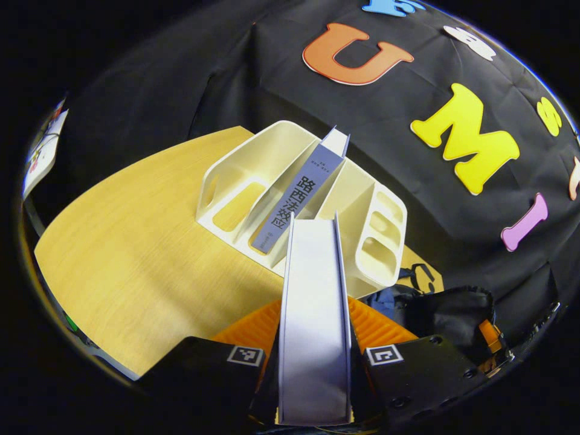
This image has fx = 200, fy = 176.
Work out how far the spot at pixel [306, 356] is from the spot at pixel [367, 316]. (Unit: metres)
0.050m.
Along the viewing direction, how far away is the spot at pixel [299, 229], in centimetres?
15.0cm.
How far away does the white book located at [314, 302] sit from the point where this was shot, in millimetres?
101mm.
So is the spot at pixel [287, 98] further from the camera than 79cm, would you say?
No.
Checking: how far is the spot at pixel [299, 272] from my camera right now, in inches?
4.7in.
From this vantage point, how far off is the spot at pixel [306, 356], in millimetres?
73mm.
